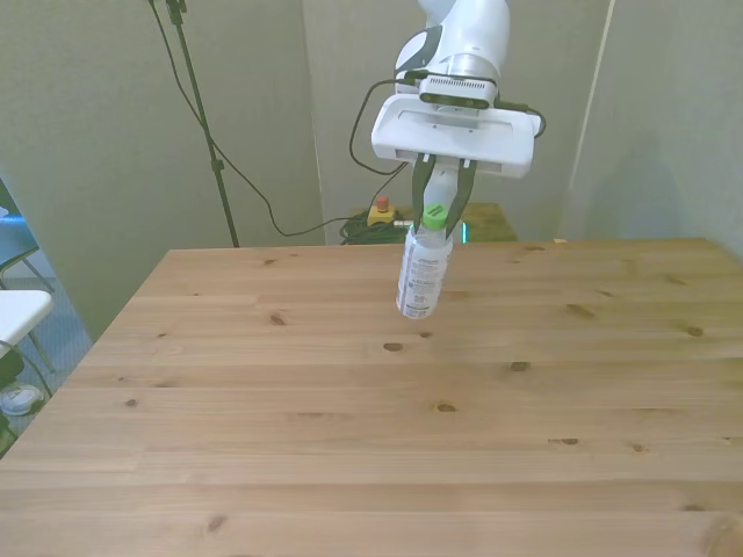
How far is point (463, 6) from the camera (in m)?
0.582
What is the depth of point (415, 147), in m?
0.563
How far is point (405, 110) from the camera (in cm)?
57.7
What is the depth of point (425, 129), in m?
0.568
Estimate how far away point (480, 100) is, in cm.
55.0
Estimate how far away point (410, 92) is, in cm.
56.9
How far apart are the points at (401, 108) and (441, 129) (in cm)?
6.0
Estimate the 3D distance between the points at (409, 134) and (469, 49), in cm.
12.6
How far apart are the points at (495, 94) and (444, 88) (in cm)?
6.8
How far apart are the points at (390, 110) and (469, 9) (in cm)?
16.0
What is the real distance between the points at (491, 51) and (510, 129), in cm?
10.4
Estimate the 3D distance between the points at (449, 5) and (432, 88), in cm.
28.7
